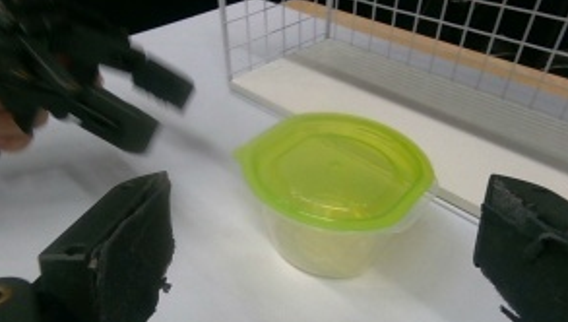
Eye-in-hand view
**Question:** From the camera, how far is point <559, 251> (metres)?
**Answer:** 0.074 m.

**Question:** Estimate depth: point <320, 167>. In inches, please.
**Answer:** 10.0 in.

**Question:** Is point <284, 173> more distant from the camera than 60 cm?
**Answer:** No.

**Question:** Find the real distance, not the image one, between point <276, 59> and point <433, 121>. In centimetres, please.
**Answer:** 18.6 cm.

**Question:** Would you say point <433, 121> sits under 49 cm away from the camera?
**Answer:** Yes.

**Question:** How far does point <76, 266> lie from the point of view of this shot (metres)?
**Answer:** 0.063 m.

